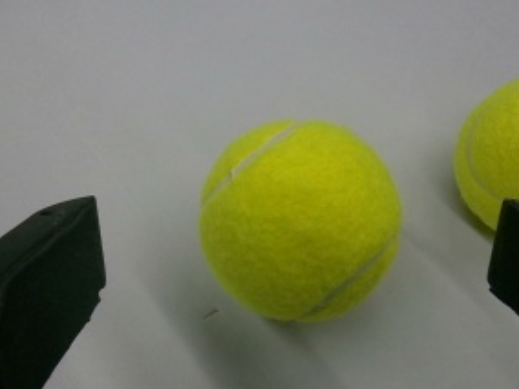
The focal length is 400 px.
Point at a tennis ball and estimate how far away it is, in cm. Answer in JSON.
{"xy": [300, 220], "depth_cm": 10.3}
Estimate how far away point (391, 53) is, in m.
0.232
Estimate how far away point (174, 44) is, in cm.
22.6
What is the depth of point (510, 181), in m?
0.138
